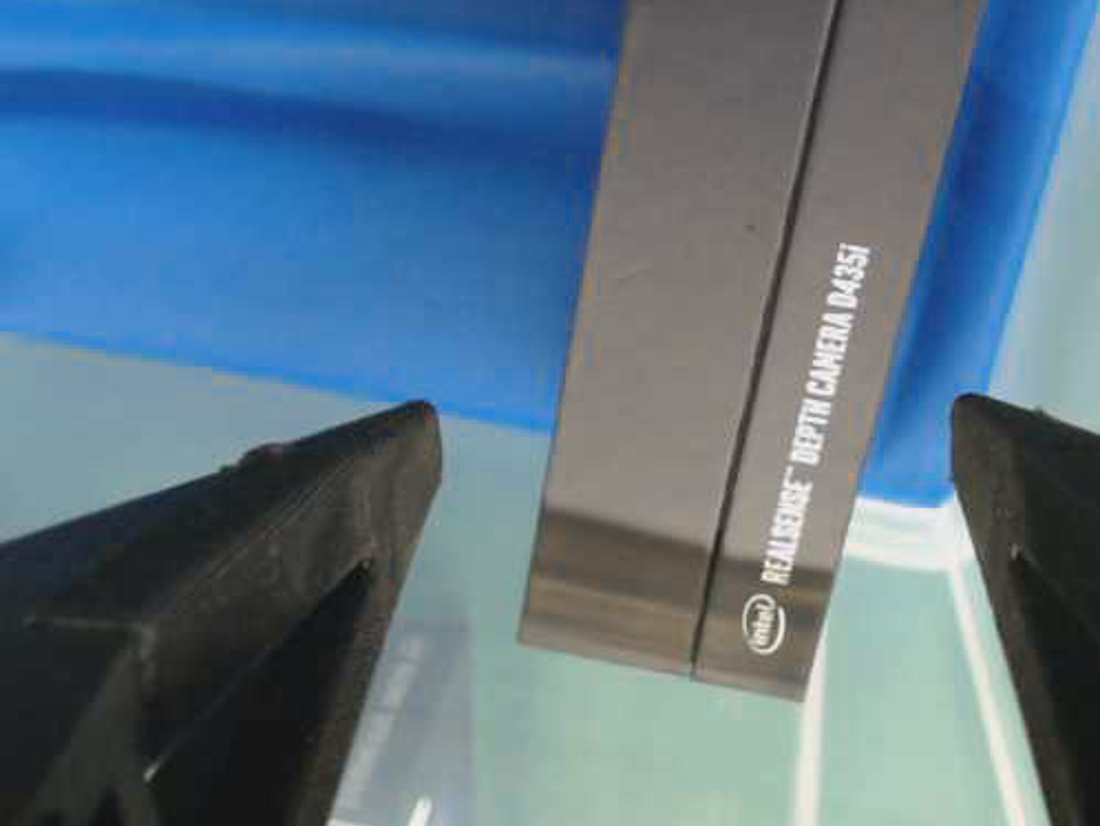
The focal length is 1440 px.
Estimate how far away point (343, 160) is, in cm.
31.2
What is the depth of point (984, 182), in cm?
30.8
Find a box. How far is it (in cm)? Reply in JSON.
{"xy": [749, 255], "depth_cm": 22.9}
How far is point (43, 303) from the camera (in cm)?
32.7
